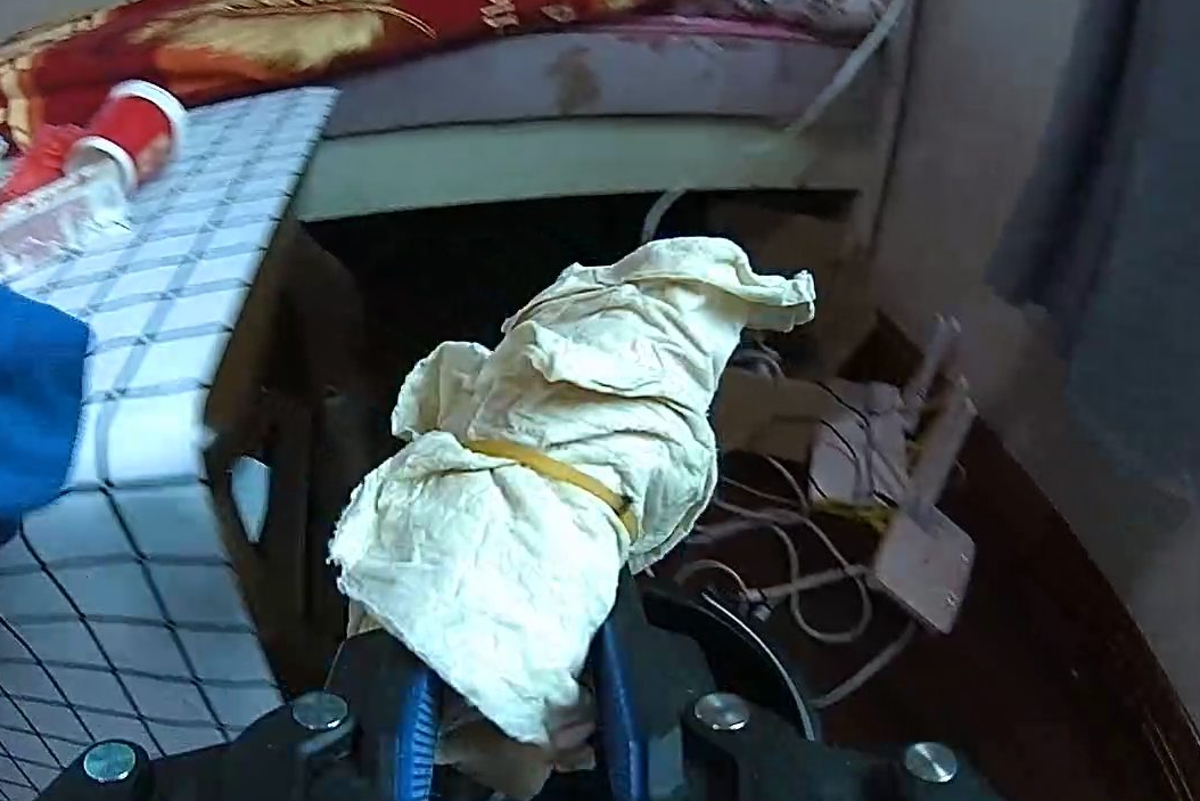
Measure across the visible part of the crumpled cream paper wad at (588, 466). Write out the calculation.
Physical size ≈ 6.2 cm
Edges: (414, 369), (694, 526)
Size in the image = √((694 - 414)² + (526 - 369)²) = 321 px
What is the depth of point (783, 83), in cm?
75.3
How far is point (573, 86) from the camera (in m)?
0.724
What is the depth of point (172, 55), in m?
0.607
